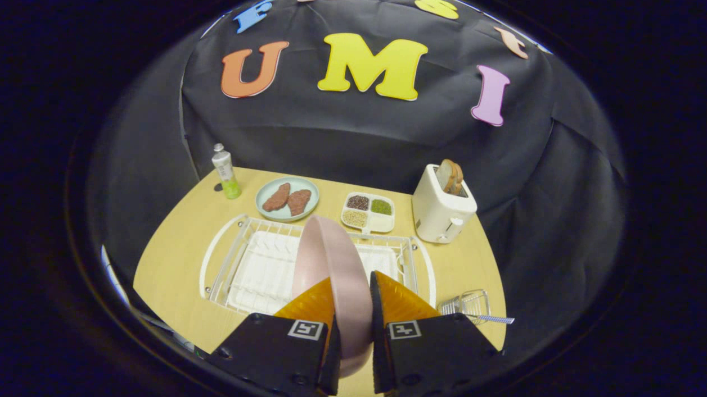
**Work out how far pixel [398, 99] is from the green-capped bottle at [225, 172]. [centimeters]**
63.2

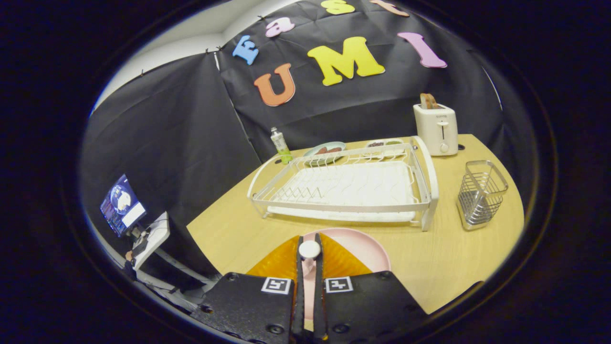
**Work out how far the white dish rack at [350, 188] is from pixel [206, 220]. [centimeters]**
51.0

